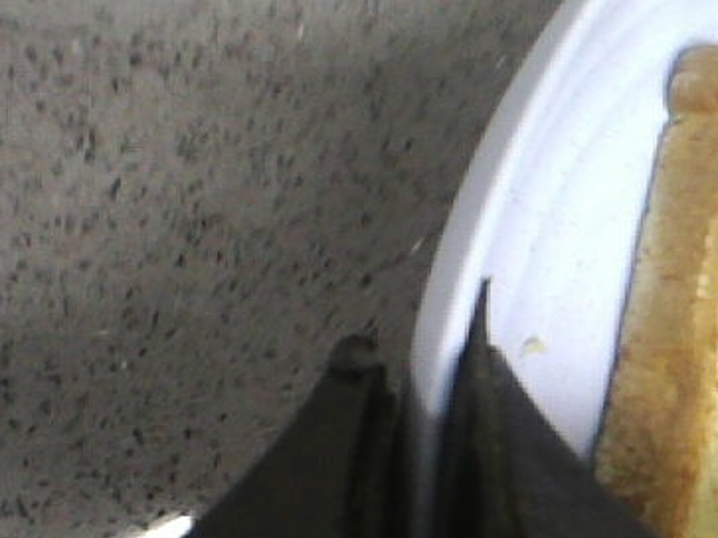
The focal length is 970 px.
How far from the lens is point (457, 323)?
0.361ft

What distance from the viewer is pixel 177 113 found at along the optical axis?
0.207 metres

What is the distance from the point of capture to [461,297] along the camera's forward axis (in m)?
0.110

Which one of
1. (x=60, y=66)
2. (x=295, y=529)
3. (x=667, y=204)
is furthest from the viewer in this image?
(x=60, y=66)

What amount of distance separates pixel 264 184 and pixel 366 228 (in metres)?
0.025

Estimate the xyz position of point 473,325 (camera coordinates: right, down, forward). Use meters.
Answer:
(0.013, 0.007, 0.112)

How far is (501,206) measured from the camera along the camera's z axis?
0.370 ft

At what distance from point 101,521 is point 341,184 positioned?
8.3 centimetres

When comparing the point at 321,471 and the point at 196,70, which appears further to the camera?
the point at 196,70

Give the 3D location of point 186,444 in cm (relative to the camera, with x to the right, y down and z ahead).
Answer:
(-3.5, 3.5, 20.6)

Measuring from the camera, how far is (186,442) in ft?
0.675

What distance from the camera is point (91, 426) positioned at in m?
0.201

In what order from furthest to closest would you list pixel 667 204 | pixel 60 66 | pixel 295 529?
pixel 60 66 → pixel 667 204 → pixel 295 529

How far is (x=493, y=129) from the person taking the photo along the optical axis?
0.391 ft

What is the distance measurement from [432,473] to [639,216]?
91 millimetres

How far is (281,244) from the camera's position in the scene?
211mm

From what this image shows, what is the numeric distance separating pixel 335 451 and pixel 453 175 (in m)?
0.136

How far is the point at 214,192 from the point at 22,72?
4.5cm

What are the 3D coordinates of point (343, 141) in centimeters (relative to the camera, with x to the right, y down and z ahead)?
(-0.4, -2.8, 21.5)

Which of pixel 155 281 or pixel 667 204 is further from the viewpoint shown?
pixel 155 281

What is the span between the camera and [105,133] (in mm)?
203

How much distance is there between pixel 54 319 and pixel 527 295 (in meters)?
0.096

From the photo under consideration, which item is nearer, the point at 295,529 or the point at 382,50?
the point at 295,529
